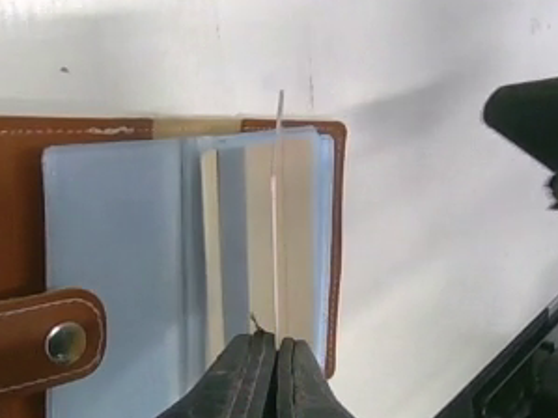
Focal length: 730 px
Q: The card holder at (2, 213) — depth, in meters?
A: ~0.175 meters
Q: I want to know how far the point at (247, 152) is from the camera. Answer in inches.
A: ~9.5 inches
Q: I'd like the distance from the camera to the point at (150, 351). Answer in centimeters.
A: ~21.5 centimeters
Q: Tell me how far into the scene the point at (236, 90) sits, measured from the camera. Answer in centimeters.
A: ~24.3 centimeters
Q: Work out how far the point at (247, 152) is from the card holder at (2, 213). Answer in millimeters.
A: ~88 millimeters
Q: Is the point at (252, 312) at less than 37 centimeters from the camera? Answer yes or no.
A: Yes
